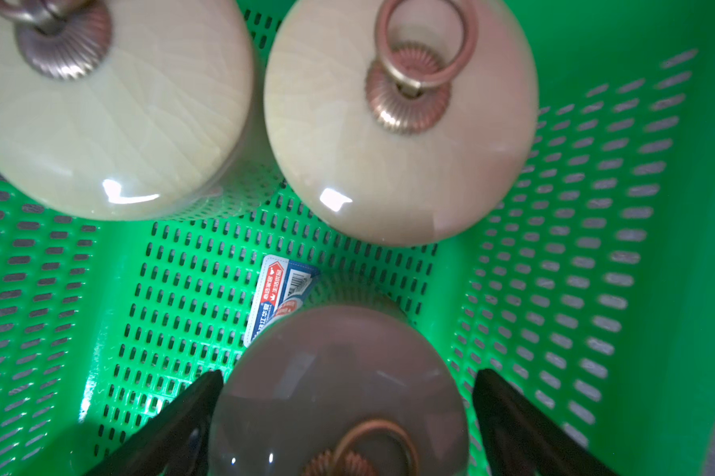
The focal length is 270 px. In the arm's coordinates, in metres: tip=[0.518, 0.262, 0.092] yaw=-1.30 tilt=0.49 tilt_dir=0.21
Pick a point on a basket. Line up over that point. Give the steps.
Basket: pixel (578, 295)
Going straight down, the gripper lands at: (345, 388)
Offset right in the image ≈ 0.085 m
Offset up in the image ≈ 0.031 m
Image right, in the arm's axes = (cos(yaw), sin(yaw)) = (cos(-1.30), sin(-1.30)) = (0.267, -0.964)
Image up, in the arm's axes = (-sin(yaw), cos(yaw)) = (0.964, 0.267)
Move = offset right × image right + offset up × image up = 0.085 × (0.267, -0.964) + 0.031 × (0.964, 0.267) = (0.053, -0.074) m
New position = tip + move = (0.518, 0.262) + (0.053, -0.074) = (0.571, 0.188) m
Distance to move = √(0.053² + (-0.074)²) = 0.091 m
Lined up to begin with (within 0.02 m)? 0.091 ≥ 0.02, so no
